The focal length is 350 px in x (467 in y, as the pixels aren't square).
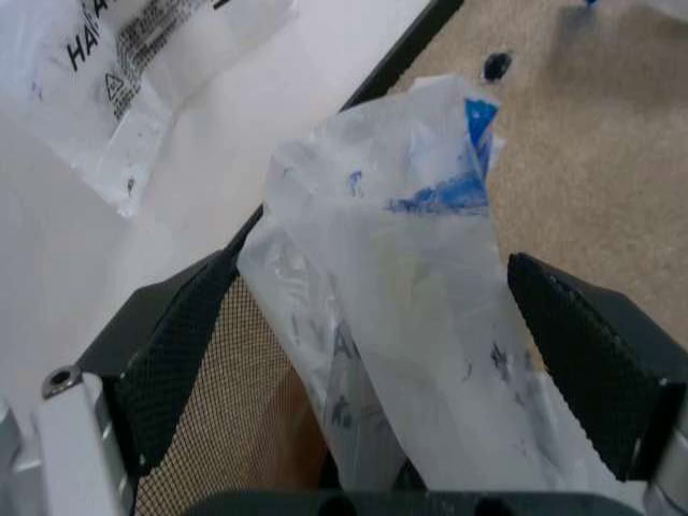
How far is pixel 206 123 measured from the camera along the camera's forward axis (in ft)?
1.490

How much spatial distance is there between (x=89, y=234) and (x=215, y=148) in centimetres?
17.0

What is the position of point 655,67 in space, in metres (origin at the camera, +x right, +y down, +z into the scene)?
(0.431, -0.201, 0.483)

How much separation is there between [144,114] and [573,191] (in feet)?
1.726

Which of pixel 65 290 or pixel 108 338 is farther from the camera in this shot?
pixel 65 290

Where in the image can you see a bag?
(409, 323)

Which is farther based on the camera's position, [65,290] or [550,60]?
[550,60]

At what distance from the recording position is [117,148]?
36.0cm

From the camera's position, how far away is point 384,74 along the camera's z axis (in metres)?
0.622

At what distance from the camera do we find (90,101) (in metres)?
0.326

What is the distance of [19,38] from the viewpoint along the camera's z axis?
0.893ft

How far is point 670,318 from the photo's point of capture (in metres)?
0.364

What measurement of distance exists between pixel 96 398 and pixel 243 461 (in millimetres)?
449

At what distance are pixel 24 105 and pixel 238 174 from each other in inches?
10.10

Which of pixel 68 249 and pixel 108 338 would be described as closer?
pixel 108 338

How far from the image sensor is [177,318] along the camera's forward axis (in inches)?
3.58

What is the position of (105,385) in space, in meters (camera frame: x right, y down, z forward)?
(-0.049, 0.019, 0.072)

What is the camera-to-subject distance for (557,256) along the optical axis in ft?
1.398
